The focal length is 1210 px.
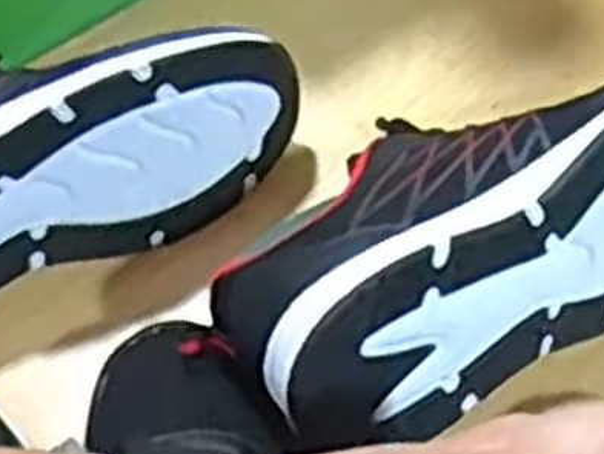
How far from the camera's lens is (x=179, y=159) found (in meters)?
0.569

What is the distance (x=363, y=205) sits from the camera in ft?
1.600

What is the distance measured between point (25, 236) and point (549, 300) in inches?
9.30

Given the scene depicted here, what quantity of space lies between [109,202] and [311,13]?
0.176 metres

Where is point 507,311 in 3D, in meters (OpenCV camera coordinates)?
(0.082, 0.034, 0.479)

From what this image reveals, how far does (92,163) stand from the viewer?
55.2cm

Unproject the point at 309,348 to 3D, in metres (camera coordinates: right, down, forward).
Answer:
(0.003, 0.043, 0.429)

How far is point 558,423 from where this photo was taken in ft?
1.108

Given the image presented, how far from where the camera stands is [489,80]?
64.9 centimetres

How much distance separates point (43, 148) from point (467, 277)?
0.195 meters

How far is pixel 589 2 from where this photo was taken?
663 mm

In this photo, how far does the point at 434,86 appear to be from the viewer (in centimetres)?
65.0

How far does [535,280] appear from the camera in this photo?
483 mm

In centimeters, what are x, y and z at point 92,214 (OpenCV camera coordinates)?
(-9.3, -0.5, 57.1)

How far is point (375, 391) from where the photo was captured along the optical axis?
0.448 m
